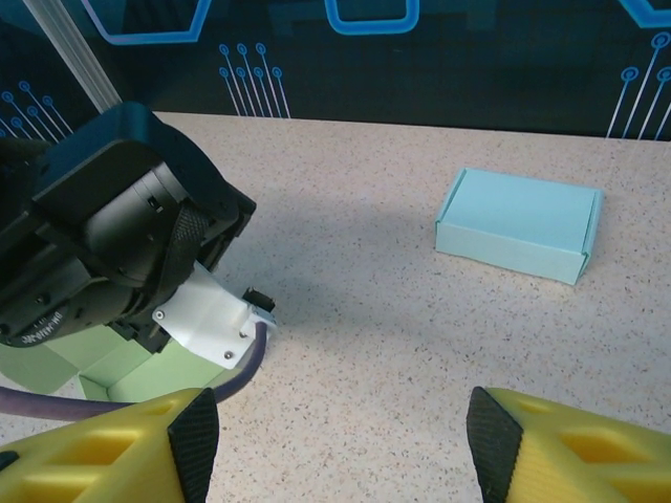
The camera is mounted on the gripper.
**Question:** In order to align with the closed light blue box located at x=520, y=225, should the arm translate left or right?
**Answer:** right

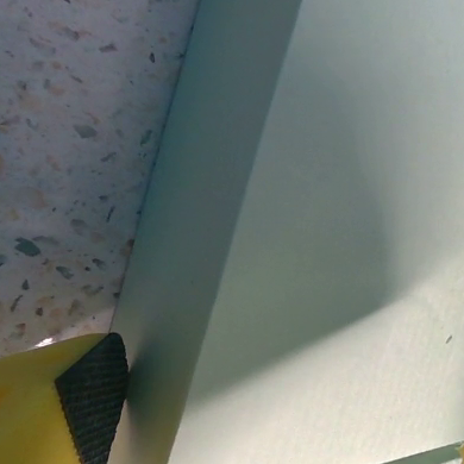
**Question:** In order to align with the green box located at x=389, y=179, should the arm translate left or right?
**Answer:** right

